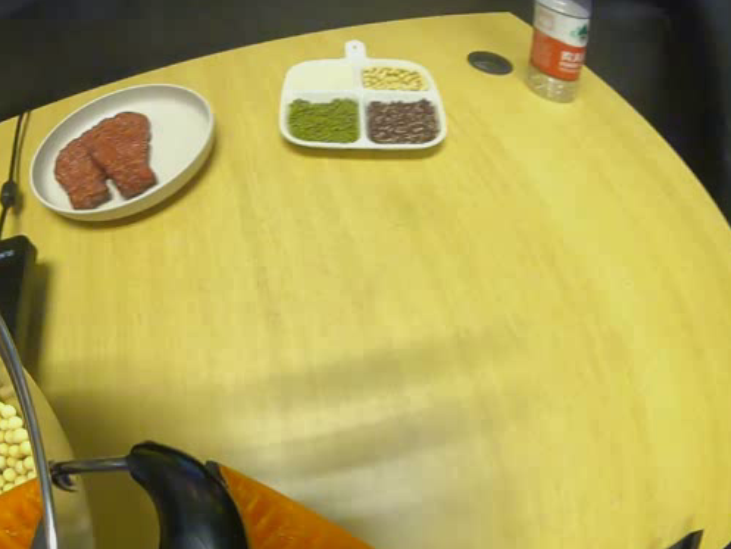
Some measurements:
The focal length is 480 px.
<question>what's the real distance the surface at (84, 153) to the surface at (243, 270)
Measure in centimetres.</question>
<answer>24.0</answer>
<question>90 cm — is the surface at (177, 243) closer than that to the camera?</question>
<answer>yes</answer>
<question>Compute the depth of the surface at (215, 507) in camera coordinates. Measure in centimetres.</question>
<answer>9.1</answer>
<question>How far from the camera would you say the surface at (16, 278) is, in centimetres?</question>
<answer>28.9</answer>
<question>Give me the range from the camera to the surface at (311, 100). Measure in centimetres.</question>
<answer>46.7</answer>
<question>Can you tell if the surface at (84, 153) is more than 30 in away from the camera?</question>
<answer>no</answer>
